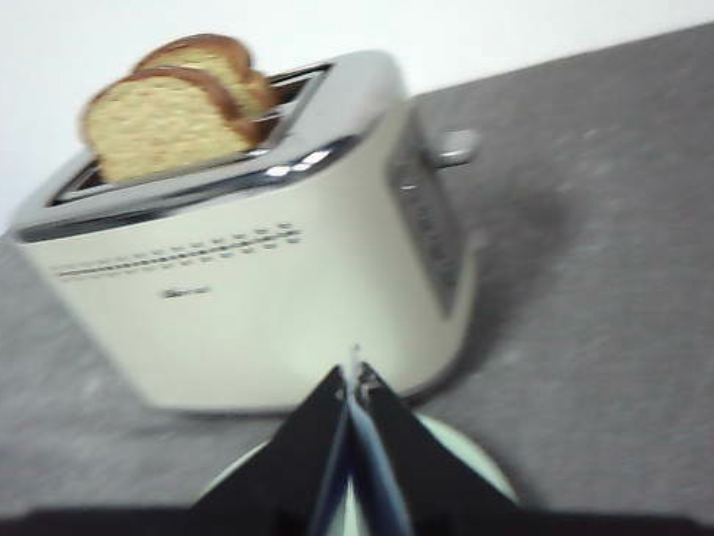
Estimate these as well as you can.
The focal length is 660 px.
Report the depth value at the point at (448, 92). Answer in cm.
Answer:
78.4
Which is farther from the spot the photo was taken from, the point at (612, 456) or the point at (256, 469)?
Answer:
point at (612, 456)
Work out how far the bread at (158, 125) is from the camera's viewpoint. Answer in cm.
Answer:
35.5
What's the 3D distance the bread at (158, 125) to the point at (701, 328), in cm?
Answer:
32.2
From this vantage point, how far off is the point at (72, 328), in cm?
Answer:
66.2
